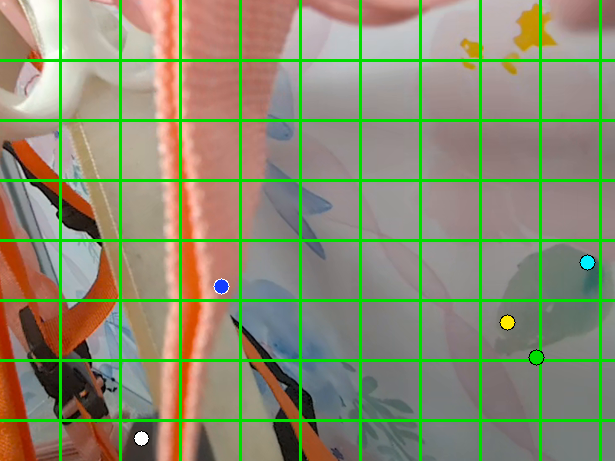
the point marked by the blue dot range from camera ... 2.7 inches
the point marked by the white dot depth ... 3.5 inches
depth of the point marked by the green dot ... 15.6 inches
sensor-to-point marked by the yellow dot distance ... 15.6 inches
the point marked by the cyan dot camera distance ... 13.8 inches
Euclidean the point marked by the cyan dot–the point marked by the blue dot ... 12.7 inches
